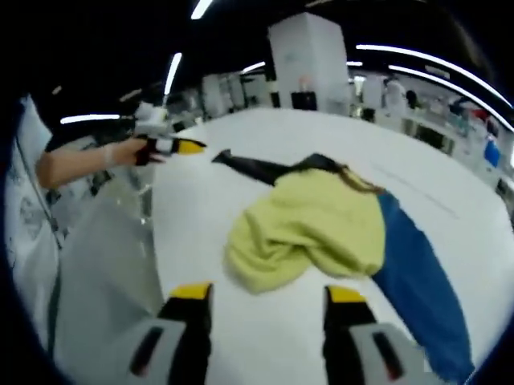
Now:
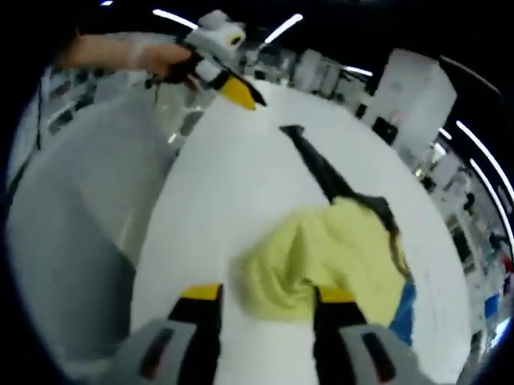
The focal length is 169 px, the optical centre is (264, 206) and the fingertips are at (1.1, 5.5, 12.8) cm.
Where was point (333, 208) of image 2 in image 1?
[276, 188]
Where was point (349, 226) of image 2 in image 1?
[296, 191]
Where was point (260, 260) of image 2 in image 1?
[235, 249]
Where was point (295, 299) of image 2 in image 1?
[275, 260]
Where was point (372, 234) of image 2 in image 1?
[321, 185]
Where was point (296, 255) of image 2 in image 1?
[257, 232]
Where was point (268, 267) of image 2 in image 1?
[242, 249]
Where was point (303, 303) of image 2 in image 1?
[284, 260]
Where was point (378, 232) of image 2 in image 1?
[327, 179]
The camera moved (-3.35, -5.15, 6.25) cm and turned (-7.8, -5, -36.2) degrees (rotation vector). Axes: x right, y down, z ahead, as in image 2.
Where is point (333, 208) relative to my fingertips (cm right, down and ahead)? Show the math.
Same point in image 1: (276, 188)
Lens distortion: too large to triangulate
Depth ≈ 27.1 cm
Right of the camera ≈ 11.9 cm
Down from the camera ≈ 0.3 cm
From the fingertips = (right, down, depth) - fingertips = (11.9, 0.3, 27.1) - (1.1, 5.5, 12.8) = (10.8, -5.2, 14.3) cm
Between the fingers? no
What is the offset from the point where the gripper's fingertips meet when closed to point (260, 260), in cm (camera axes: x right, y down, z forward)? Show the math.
Same point in image 1: (235, 249)
Lens distortion: small
Without the rotation = (235, 249) rotated by (7.8, 5, 36.2) degrees = (237, 206)
Parallax in y = 206 - 260 = -54 px
Pixels from centre = 206 - 206 = 0 px
Depth = (focal length * move down - pixels from centre * move ahead) / parallax = (169 * (-5.15) - 0 * 6.25) / (-54) = (-870.35 - 0) / (-54) = -870.35 / (-54) = 16.1 cm
Right of the camera ≈ -0.3 cm
Down from the camera ≈ 5.3 cm
From the fingertips = (right, down, depth) - fingertips = (-0.3, 5.3, 16.1) - (1.1, 5.5, 12.8) = (-1.4, -0.2, 3.3) cm
Between the fingers? no
